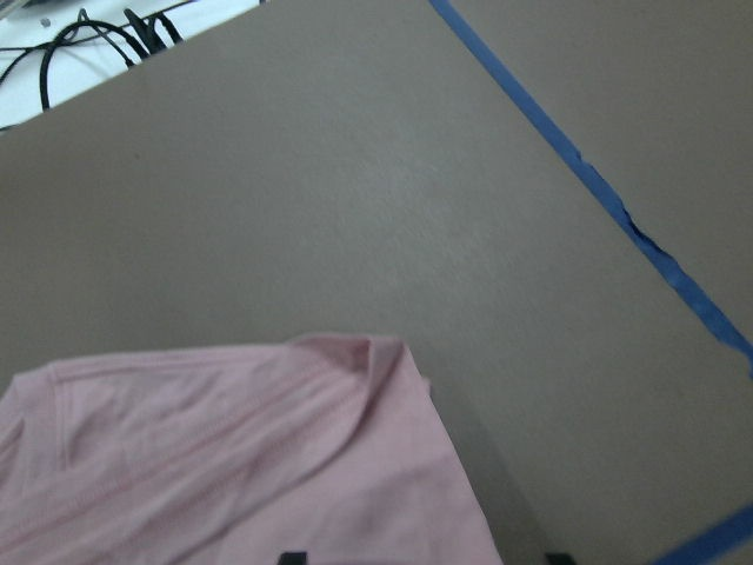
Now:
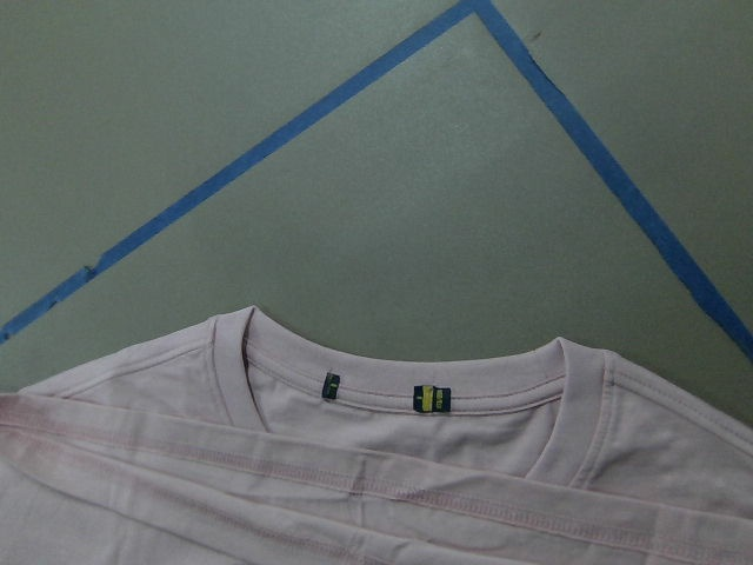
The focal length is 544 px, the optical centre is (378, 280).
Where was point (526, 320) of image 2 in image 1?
out of view
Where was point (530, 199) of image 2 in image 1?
out of view
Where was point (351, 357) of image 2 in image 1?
out of view
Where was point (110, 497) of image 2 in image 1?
out of view
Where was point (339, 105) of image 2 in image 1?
out of view
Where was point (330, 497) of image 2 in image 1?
out of view
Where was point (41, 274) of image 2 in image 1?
out of view
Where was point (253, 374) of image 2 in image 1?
out of view
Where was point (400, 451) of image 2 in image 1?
out of view
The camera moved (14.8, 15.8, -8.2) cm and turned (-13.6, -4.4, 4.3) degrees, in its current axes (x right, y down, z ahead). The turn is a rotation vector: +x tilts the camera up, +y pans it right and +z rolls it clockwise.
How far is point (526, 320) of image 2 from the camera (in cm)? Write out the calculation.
Match in image 1: out of view, so can't triangulate
Depth by eye ≈ 25.4 cm
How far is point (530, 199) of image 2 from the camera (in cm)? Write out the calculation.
Match in image 1: out of view, so can't triangulate
Depth by eye ≈ 26.4 cm
